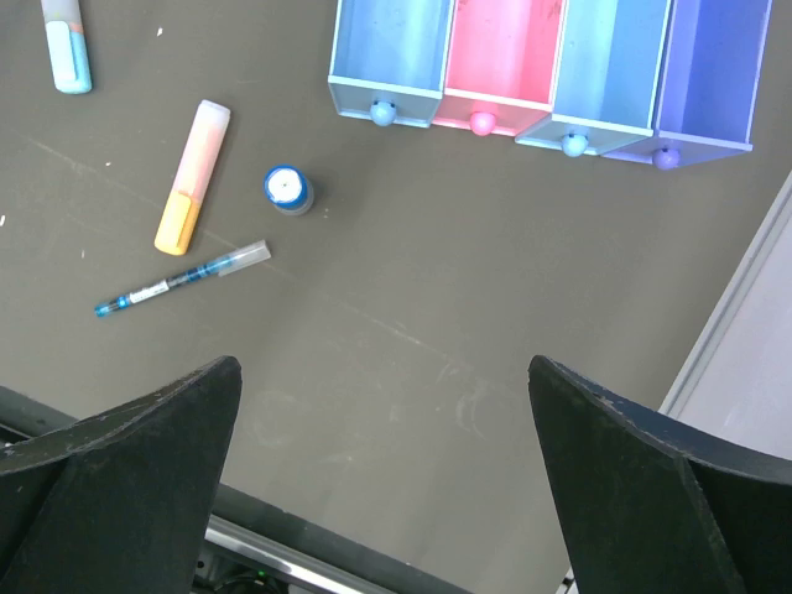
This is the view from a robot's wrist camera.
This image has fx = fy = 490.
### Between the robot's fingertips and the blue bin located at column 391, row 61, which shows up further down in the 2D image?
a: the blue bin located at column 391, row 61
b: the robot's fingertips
b: the robot's fingertips

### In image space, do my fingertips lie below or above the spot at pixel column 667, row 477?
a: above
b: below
a: above

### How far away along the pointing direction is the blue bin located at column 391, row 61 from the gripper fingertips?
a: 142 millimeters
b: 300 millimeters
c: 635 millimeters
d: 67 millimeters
b: 300 millimeters

